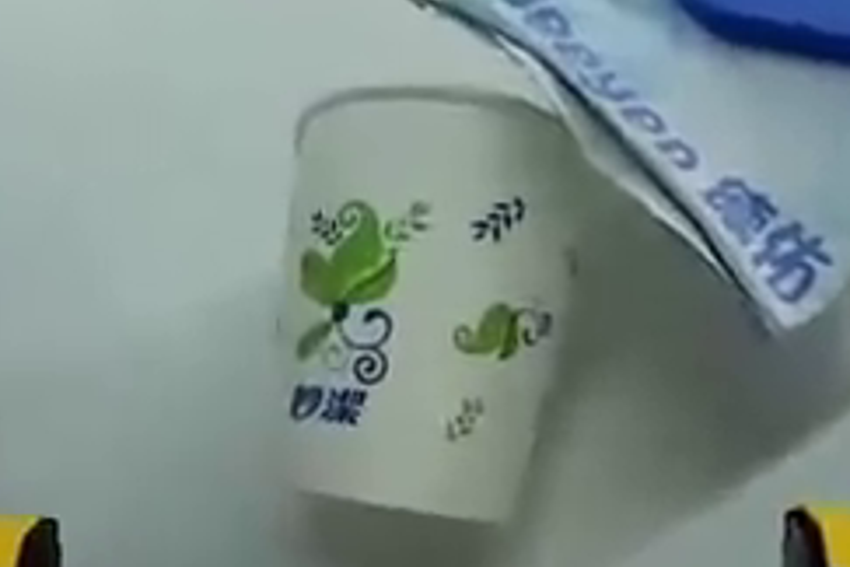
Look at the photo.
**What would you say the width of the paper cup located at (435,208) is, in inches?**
About 2.2 in

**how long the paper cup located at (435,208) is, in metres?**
About 0.078 m

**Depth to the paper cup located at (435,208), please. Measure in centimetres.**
About 13.6 cm

